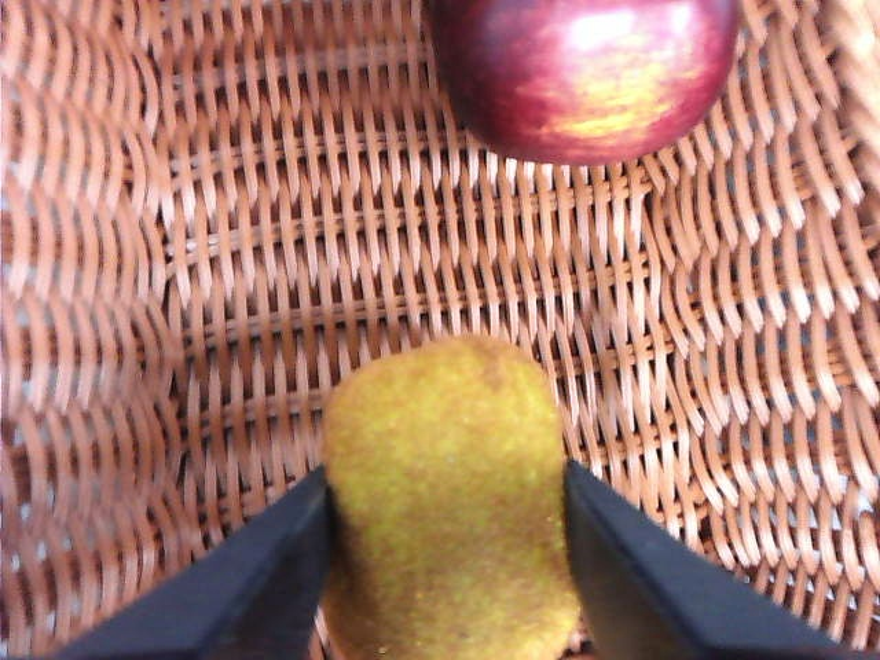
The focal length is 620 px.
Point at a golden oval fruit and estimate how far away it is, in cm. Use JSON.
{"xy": [444, 552], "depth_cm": 10.9}
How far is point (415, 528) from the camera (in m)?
0.108
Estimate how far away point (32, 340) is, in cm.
11.7
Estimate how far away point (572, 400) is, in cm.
16.6
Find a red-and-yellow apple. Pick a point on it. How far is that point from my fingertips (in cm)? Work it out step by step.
Where the fingertips would meet: pixel (455, 481), depth ≈ 12.3 cm
Red-and-yellow apple: pixel (585, 69), depth ≈ 12.3 cm
Forward = object depth − fingertip depth = 12.3 − 12.3 = 0.0 cm
Right of the fingertips ≈ 2.5 cm
Down from the fingertips ≈ -8.1 cm
Straight-line distance = √(forward² + right² + down²) = √(0.0² + 2.5² + (-8.1)²) = 8.5 cm
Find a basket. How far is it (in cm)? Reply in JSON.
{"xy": [205, 277], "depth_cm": 15.7}
